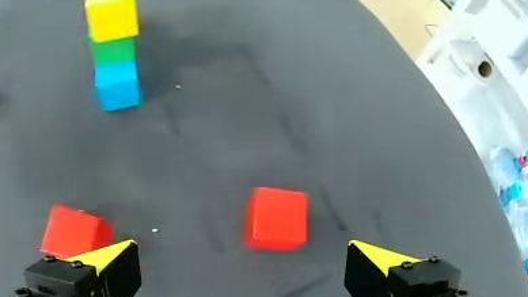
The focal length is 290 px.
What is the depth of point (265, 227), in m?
0.149
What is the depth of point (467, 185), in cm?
23.1
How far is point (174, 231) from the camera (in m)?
0.168
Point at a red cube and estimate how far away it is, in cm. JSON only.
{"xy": [276, 225], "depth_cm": 15.1}
